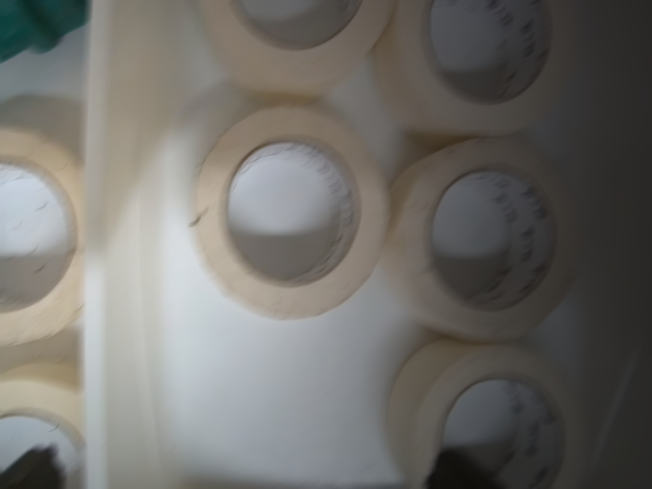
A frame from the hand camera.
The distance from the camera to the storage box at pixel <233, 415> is 25.0 centimetres.
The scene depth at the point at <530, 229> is 29.1 centimetres.
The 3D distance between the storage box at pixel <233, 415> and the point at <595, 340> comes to 26.0 centimetres.
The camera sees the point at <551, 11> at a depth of 27.6 centimetres.
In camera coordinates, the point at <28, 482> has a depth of 7.0 centimetres.
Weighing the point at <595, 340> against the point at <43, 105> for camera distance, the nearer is the point at <43, 105>.
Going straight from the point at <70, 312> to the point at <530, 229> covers 29.4 centimetres.
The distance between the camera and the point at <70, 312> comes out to 19.4 centimetres.
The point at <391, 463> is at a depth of 28.0 centimetres.
